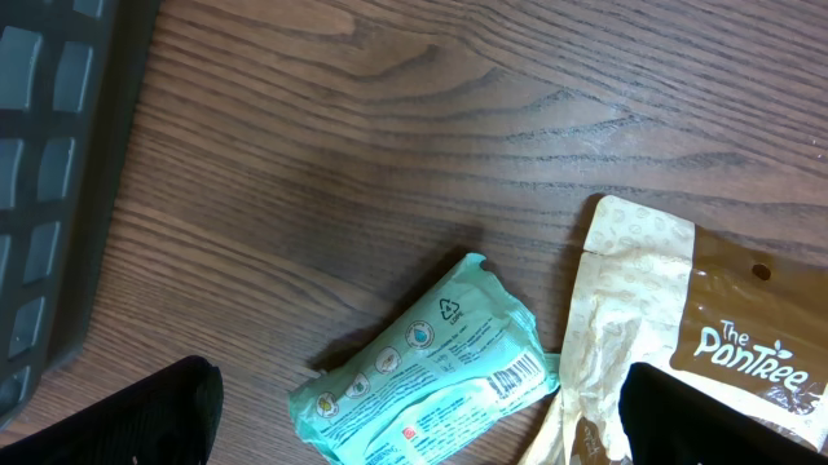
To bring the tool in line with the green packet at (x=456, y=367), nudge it right.
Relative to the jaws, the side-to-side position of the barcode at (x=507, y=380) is 4.4 centimetres right.
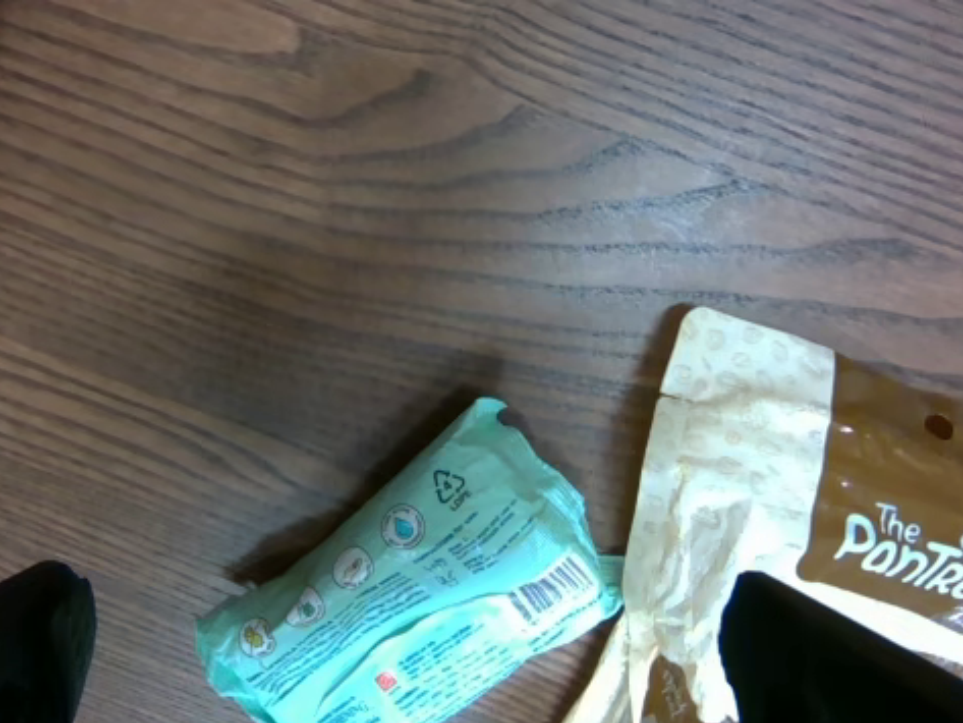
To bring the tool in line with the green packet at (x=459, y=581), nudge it right.
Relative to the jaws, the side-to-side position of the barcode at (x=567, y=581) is 5.0 centimetres right.
